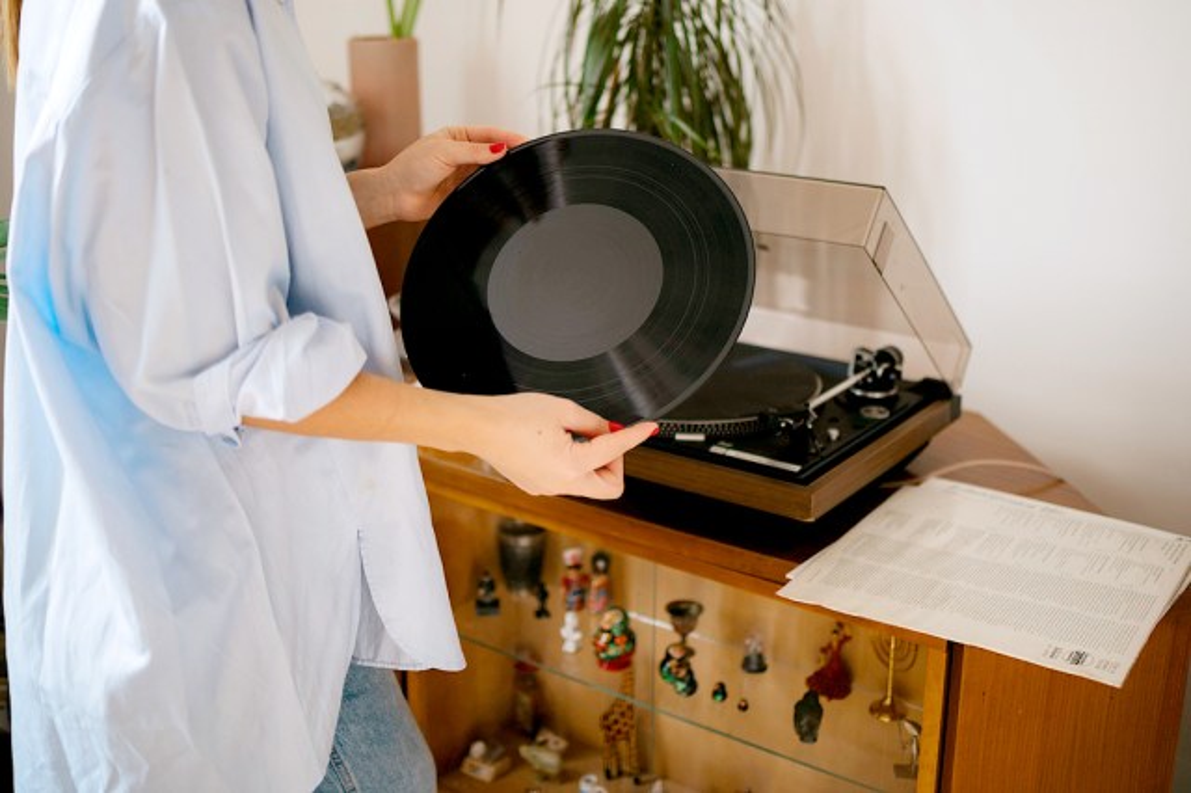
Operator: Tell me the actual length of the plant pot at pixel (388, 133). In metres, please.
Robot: 0.30
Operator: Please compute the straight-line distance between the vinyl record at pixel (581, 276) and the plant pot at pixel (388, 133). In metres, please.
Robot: 0.80
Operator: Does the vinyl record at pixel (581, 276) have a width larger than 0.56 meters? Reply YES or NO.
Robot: NO
